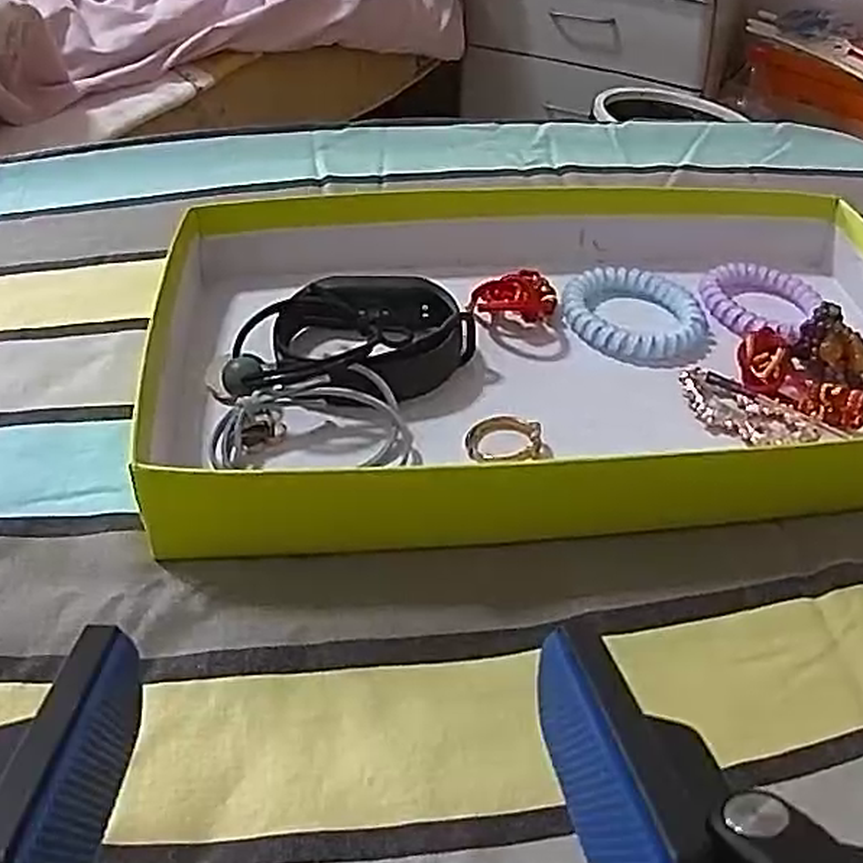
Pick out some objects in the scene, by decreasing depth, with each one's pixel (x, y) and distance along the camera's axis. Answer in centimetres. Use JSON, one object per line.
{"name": "purple coil hair tie", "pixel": [719, 291], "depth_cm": 32.2}
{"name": "black smart band", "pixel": [408, 333], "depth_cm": 31.5}
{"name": "blue coil hair tie", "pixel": [581, 315], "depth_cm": 31.1}
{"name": "red hair tie", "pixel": [525, 297], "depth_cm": 30.5}
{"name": "gray cable", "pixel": [252, 421], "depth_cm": 27.1}

